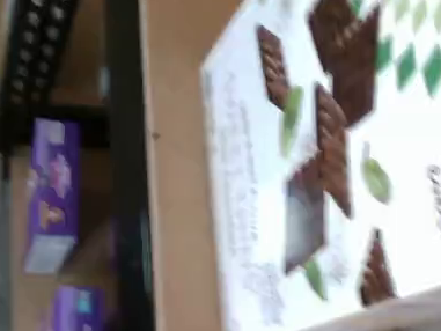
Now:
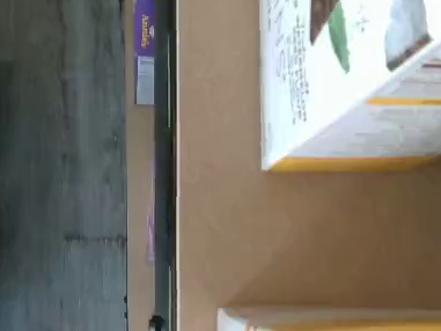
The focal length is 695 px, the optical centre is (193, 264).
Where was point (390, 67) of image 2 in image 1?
[365, 306]
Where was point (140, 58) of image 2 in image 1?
[37, 236]
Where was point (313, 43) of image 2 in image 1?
[286, 276]
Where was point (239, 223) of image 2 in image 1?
out of view
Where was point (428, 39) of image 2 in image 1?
[395, 296]
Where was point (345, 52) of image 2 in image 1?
[323, 290]
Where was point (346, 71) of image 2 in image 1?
[324, 301]
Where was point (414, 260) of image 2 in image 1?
out of view
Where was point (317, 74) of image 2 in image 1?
[293, 296]
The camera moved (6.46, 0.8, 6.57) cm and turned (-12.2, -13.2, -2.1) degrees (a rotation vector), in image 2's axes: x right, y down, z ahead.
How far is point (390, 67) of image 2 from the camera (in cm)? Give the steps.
In image 1: (365, 306)
Lens distortion: small
With the camera's turn undone = (365, 306) rotated by (12.2, 13.2, 2.1) degrees = (553, 164)
Parallax in x = 553 − 390 = 163 px
Pixels from centre = 553 − 193 = 360 px
Depth = (focal length × move right − pixels from centre × move ahead) / parallax = (695 × 6.46 − 360 × 6.57) / 163 = (4489.7 − 2365.2) / 163 = 2124.5 / 163 = 13.0 cm
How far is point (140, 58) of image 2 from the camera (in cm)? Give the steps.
In image 1: (37, 236)
Lens distortion: small
With the camera's turn undone = (37, 236) rotated by (12.2, 13.2, 2.1) degrees = (202, 83)
Parallax in x = 202 − 140 = 62 px
Pixels from centre = 202 − 193 = 9 px
Depth = (focal length × move right − pixels from centre × move ahead) / parallax = (695 × 6.46 − 9 × 6.57) / 62 = (4489.7 − 59.13) / 62 = 4430.57 / 62 = 71.5 cm
